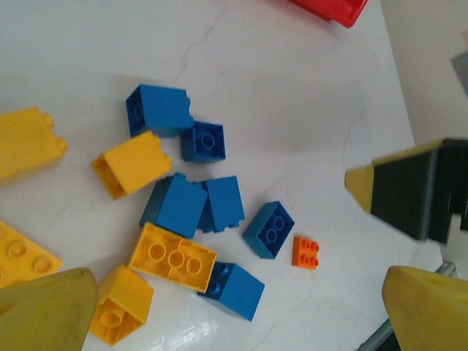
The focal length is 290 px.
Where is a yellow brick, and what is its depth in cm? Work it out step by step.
Pixel: (173, 257)
Opposite edges: (136, 245), (212, 270)
Apparent span = sqrt((212 - 136)^2 + (270 - 245)^2) = 80 px
Physical span ≈ 6.2 cm
Distance from the camera = focal length * physical span / apparent span = 290 * 6.2 / 80 = 22.5 cm
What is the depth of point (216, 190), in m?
0.230
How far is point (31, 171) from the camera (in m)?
0.164
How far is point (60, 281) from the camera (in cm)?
8.0
